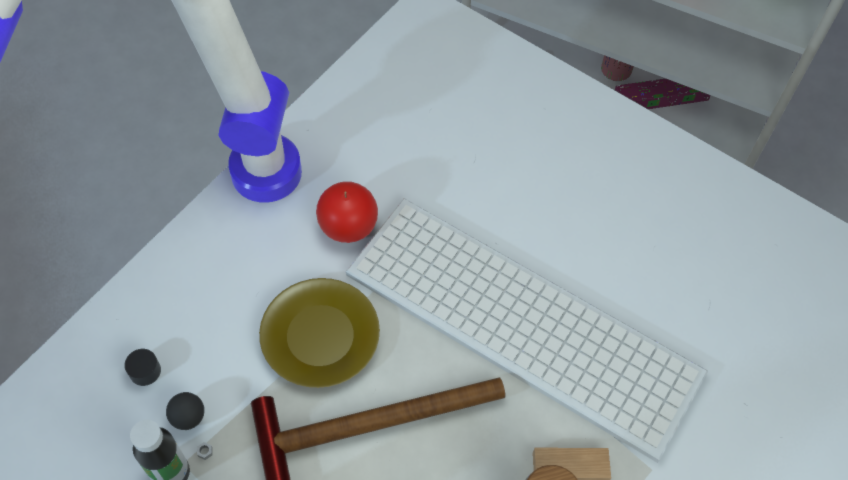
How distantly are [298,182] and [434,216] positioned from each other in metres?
0.186

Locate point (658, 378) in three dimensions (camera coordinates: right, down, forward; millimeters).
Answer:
(276, 163, 1176)

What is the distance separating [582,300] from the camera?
1225 millimetres

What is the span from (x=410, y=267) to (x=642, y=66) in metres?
0.891

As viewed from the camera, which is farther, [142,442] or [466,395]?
[466,395]

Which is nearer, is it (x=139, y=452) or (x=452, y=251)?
(x=139, y=452)

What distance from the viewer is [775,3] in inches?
69.48

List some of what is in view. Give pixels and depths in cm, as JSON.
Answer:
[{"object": "block", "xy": [576, 461], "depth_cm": 111.8}, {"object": "ball", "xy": [185, 411], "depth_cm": 111.5}]

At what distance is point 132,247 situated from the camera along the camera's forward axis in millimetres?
2326

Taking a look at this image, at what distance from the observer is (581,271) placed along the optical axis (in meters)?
1.261

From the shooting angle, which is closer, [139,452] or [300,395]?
[139,452]

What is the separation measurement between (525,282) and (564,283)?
0.055 meters

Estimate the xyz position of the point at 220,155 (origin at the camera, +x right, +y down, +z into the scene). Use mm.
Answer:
(-501, -208, 2460)

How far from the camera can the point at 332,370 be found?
3.858 ft

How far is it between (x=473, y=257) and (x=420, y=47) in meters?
0.358

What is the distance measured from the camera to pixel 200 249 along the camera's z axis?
4.150 feet

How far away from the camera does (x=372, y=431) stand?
1.141m

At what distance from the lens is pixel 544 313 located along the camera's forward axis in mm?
1215
